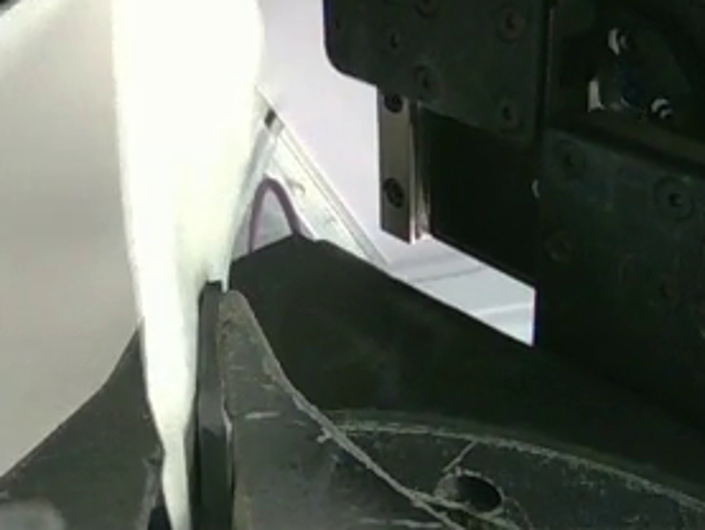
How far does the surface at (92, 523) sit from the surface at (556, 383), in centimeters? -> 11.6 cm
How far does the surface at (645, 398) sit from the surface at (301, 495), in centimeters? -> 10.7 cm
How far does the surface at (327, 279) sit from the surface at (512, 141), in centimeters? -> 4.5 cm
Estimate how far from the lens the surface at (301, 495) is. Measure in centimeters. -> 8.1 cm
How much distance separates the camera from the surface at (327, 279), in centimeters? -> 20.2 cm
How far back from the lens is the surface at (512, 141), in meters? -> 0.175 m
